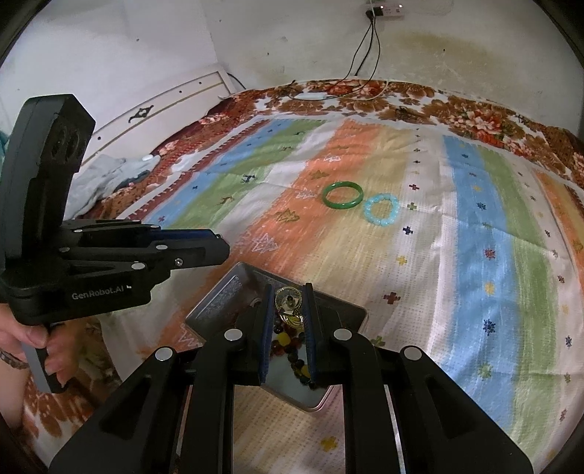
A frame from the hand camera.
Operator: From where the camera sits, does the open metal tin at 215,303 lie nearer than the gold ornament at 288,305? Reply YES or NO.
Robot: NO
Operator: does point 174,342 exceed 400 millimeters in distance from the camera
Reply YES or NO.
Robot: NO
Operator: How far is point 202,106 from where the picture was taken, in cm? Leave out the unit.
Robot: 101
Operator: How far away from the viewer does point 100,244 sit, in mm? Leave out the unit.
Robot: 117
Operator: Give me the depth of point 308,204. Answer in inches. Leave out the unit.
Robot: 15
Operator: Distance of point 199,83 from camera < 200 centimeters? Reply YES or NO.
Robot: YES
